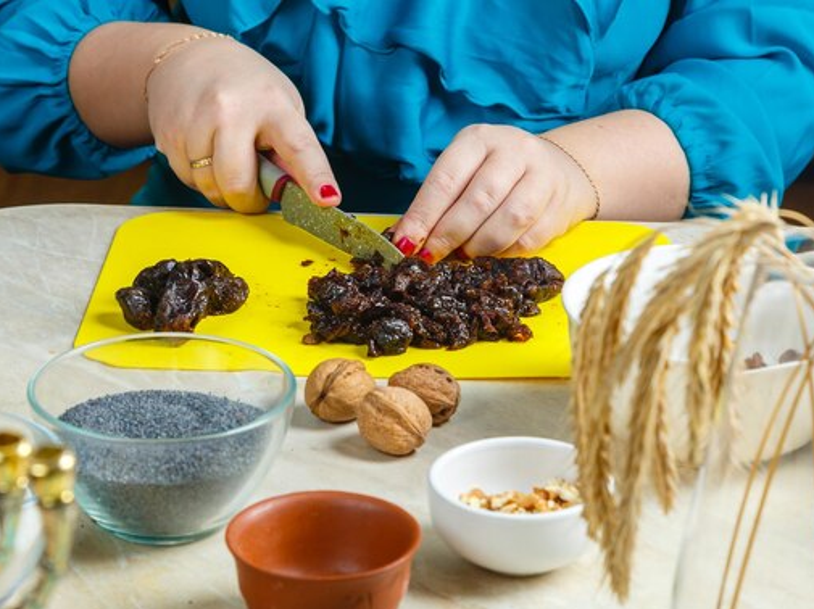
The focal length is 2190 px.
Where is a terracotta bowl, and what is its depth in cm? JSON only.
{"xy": [323, 566], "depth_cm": 115.8}
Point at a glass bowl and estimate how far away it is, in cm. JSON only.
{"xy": [166, 427], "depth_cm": 124.1}
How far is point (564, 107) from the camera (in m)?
1.859
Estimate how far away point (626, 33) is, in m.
1.838
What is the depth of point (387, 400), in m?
1.323
